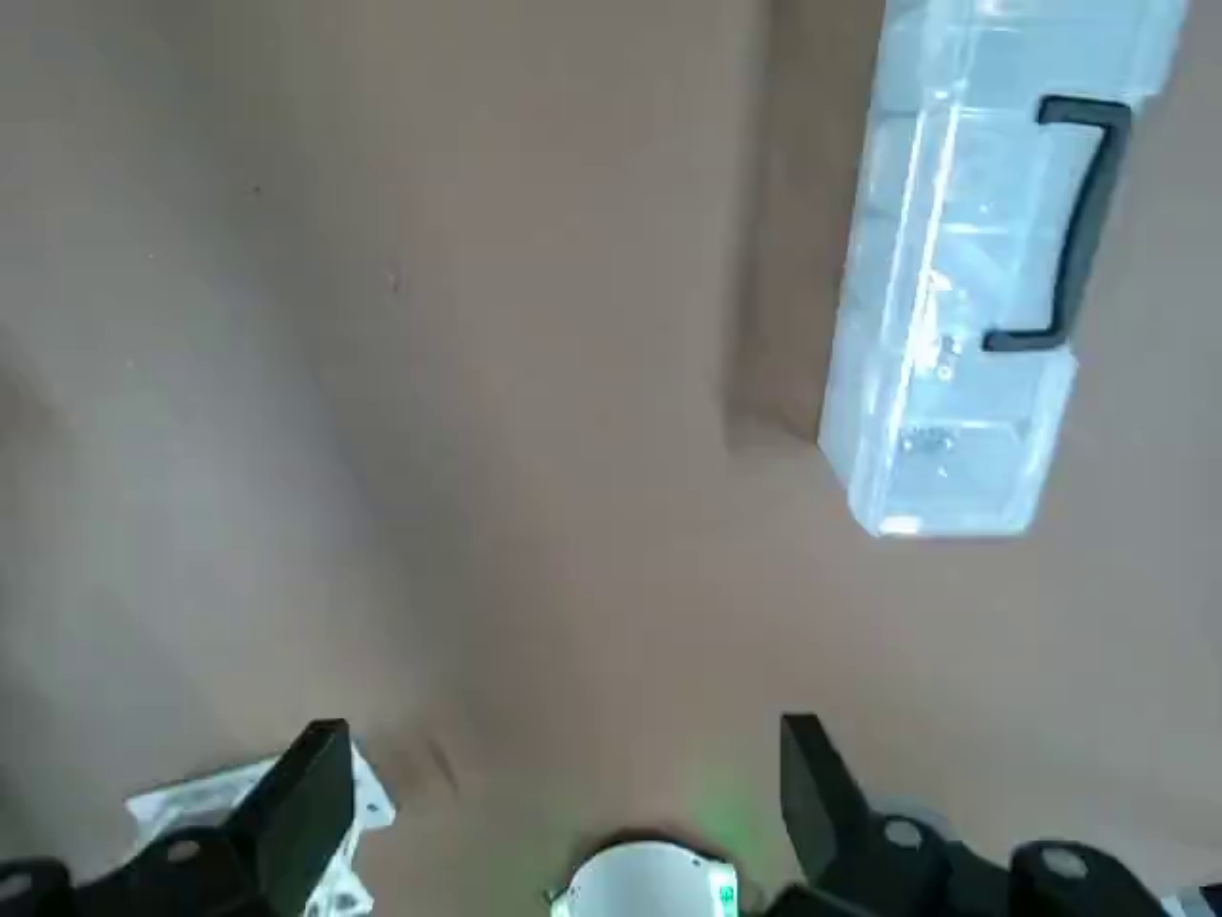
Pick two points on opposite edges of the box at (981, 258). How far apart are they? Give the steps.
Actual size ≈ 13.9 cm
Endpoints: (851, 237), (1090, 277)
Size in the image = √((1090 - 851)² + (277 - 237)²) = 242 px
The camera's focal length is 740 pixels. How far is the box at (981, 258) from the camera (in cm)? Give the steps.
Depth = focal length × actual size / size in the image = 740 × 13.9 / 242 = 42.5 cm
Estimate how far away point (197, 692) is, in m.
0.622
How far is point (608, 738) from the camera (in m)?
0.656
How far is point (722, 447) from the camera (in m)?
0.547
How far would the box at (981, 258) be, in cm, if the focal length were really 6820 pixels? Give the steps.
Depth = focal length × actual size / size in the image = 6820 × 13.9 / 242 = 391.7 cm
